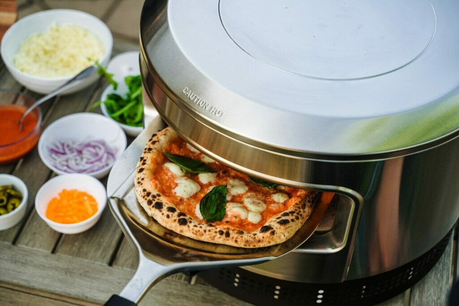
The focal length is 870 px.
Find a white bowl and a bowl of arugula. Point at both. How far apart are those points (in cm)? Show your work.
White bowl: at (82, 134), depth ≈ 151.3 cm
Bowl of arugula: at (123, 92), depth ≈ 160.1 cm
Offset across the image ≈ 9.9 cm
Depth offset = 160.1 - 151.3 = 8.8 cm
Straight-line distance = √(offset across the image² + depth offset²) = √(9.9² + 8.8²) = 13.2 cm
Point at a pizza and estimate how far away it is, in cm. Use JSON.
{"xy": [214, 197], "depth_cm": 117.8}
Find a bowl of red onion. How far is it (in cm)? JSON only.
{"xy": [82, 145], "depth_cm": 149.3}
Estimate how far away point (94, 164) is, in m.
1.463
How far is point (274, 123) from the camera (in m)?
1.066
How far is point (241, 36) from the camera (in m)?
1.134
